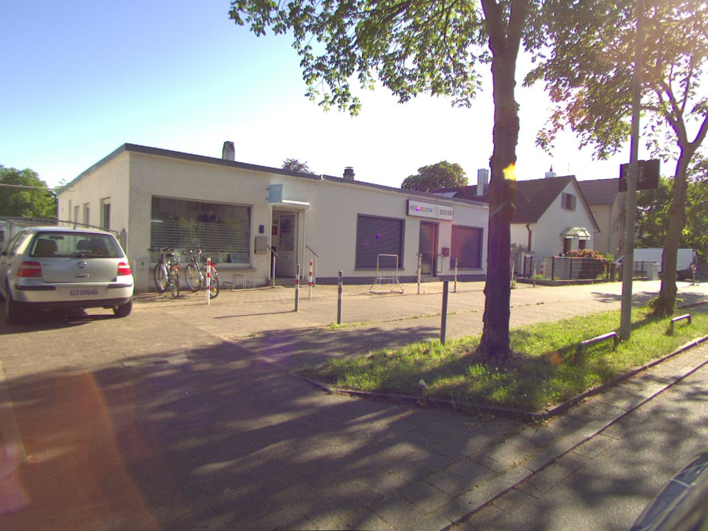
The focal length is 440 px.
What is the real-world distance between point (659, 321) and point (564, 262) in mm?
13546

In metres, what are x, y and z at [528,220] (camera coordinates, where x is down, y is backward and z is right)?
(-2.41, -25.03, 9.71)

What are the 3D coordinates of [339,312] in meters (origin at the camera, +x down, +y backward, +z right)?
(0.93, -9.07, -0.31)

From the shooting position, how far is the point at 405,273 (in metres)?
17.4

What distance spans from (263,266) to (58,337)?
7540 millimetres

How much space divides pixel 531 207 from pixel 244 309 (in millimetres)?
21467

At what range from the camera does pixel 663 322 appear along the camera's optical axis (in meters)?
9.59

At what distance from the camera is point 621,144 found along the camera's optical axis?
13.2m

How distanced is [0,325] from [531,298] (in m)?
12.8

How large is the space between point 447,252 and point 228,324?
44.0 feet

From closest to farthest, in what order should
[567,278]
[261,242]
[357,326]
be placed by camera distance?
[357,326]
[261,242]
[567,278]

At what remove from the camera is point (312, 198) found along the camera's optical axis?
1405cm

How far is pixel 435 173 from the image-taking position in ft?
246

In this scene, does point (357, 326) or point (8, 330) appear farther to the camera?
point (357, 326)

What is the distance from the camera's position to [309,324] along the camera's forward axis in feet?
25.0

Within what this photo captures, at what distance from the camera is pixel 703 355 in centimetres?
729

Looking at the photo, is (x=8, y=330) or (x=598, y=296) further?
(x=598, y=296)

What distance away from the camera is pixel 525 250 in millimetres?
23982

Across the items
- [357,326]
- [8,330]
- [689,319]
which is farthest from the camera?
[689,319]

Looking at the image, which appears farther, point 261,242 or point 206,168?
point 261,242

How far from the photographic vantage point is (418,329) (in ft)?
25.1

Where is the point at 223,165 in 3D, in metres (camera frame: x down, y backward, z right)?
(-2.65, -11.90, -3.61)

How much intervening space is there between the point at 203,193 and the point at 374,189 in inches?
257
